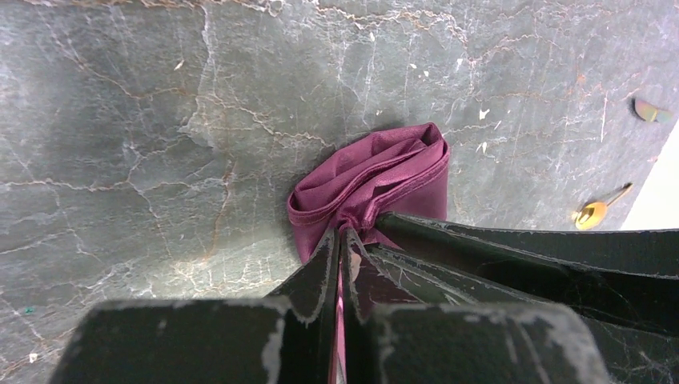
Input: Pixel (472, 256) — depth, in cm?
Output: 13.7 centimetres
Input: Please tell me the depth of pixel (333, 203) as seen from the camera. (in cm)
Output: 15.1 centimetres
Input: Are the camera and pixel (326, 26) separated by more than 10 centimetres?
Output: yes
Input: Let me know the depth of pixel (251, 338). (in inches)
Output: 1.2 inches
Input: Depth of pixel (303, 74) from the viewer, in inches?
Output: 5.2 inches
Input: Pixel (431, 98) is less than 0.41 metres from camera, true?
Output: yes
